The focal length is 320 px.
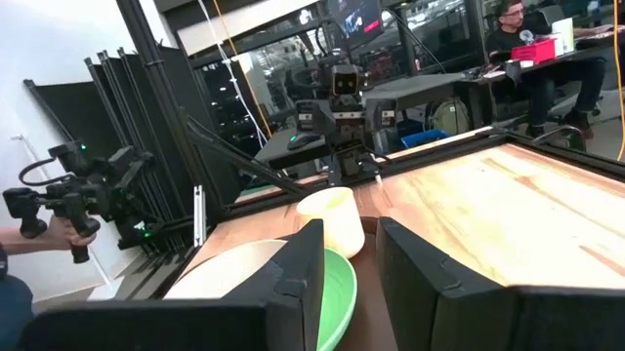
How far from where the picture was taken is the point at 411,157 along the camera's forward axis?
2.639ft

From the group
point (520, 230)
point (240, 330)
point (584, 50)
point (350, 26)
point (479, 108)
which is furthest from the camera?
point (479, 108)

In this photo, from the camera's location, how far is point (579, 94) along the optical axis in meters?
2.771

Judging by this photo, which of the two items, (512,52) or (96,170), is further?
(512,52)

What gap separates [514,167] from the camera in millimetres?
599

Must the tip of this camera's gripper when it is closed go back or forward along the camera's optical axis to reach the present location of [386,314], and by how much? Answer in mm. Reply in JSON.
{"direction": "forward", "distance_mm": 236}

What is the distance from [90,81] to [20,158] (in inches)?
31.80

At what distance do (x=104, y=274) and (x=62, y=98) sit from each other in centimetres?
155.1

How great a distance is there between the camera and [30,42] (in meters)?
2.548

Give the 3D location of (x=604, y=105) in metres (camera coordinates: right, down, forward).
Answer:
(2.681, -0.655, 2.923)

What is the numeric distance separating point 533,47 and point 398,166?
219.5 centimetres

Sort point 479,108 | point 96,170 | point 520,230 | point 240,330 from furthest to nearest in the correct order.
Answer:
point 479,108 > point 96,170 > point 520,230 > point 240,330

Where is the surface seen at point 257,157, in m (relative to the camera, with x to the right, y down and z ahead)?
(-0.225, -0.069, 1.181)

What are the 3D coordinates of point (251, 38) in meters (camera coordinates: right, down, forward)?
(-0.720, -1.494, 3.423)

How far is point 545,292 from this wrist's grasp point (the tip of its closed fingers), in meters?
0.075

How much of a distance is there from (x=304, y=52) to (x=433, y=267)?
368.2 centimetres

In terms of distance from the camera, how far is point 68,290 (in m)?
2.643

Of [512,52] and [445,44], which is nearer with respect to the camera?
[512,52]

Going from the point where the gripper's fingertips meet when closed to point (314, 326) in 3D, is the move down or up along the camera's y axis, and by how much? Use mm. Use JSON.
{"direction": "down", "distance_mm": 19}

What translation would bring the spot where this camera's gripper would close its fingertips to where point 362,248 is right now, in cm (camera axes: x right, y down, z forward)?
(5.8, 9.2, 37.5)

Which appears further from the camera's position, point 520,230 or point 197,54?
point 197,54

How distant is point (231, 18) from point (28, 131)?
2.096 meters

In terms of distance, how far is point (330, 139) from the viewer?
0.737 m

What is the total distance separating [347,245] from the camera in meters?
0.452

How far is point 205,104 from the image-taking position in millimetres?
3373

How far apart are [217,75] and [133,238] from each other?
296.1 centimetres

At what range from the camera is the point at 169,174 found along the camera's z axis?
282.7 centimetres
